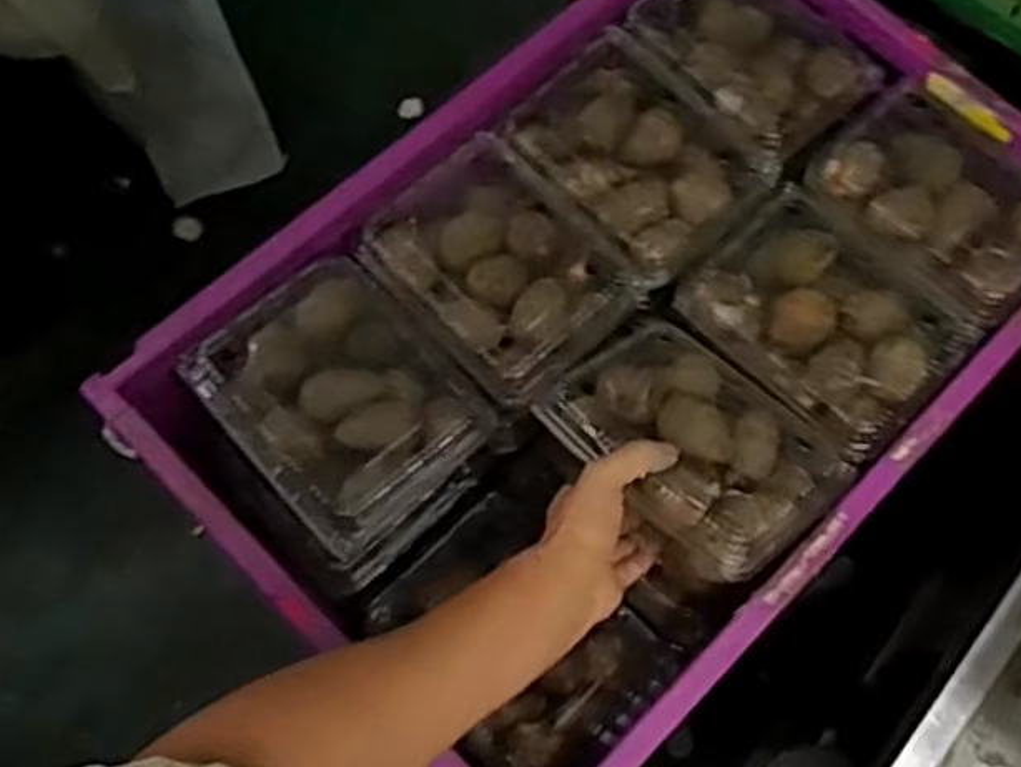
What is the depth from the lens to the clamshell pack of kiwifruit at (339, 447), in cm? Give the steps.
Edge pixels: (264, 296), (429, 527)
Real size parallel to the image plane ≈ 18.8 cm
Size in pixels = √((429 - 264)² + (527 - 296)²) = 284 px
Focal length ≈ 1020 px
Distance from the camera = focal length × real size / size in pixels = 1020 × 18.8 / 284 = 67.5 cm
